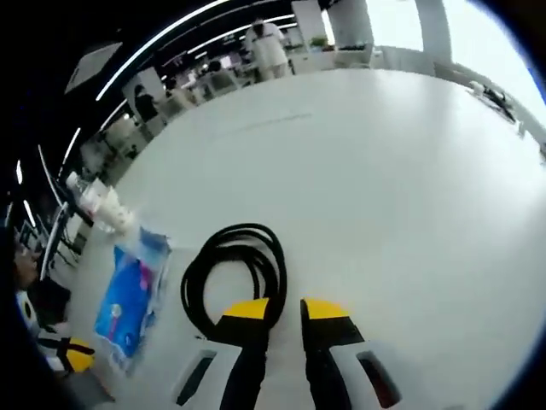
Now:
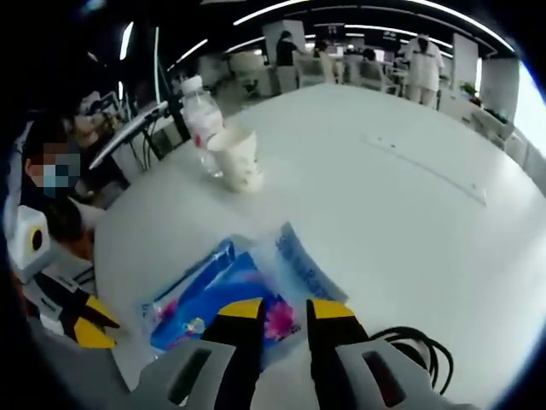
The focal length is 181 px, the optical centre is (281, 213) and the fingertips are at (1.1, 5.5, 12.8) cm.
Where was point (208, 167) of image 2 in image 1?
[106, 229]
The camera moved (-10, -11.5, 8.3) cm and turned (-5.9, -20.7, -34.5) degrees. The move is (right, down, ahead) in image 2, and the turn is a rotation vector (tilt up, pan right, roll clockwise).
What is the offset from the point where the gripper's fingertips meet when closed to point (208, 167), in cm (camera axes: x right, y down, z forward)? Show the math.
Match in image 1: (106, 229)
Lens distortion: too large to triangulate
Estimated depth ≈ 29.8 cm
Right of the camera ≈ -13.0 cm
Down from the camera ≈ -8.2 cm
From the fingertips = (right, down, depth) − fingertips = (-13.0, -8.2, 29.8) − (1.1, 5.5, 12.8) = (-14.1, -13.7, 17.0) cm
Is that point where the fingertips would close? no
